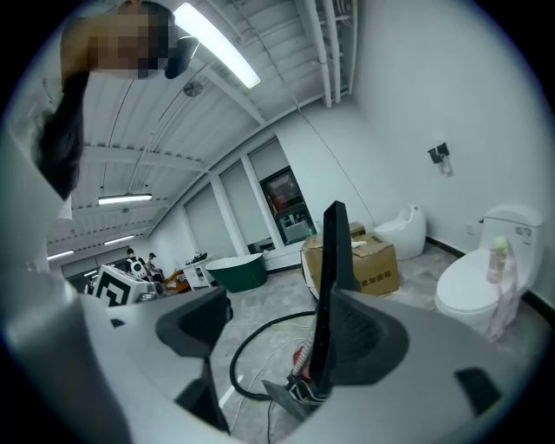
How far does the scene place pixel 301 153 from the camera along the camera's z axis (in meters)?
2.07

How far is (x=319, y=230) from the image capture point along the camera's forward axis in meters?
2.08

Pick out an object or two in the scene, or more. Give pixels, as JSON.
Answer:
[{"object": "nozzle", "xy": [331, 252]}]

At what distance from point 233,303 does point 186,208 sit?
3.12 m

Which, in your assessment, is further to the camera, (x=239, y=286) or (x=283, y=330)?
(x=239, y=286)

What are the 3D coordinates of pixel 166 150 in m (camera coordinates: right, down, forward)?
(-2.050, -1.324, 1.758)

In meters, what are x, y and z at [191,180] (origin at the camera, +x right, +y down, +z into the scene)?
(-2.277, -1.100, 2.950)

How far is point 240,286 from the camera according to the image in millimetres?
2234

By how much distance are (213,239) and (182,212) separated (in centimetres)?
139.1

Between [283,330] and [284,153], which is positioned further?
[284,153]

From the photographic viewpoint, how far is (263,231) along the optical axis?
268.1 cm

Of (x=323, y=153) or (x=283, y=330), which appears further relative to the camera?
(x=323, y=153)

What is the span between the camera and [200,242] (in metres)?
3.35

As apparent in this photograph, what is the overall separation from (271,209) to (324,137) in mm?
1654

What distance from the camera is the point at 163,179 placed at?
2.35 meters

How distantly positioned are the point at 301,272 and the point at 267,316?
1055mm

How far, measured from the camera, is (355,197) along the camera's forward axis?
1836mm

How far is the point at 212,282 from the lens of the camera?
2901 mm
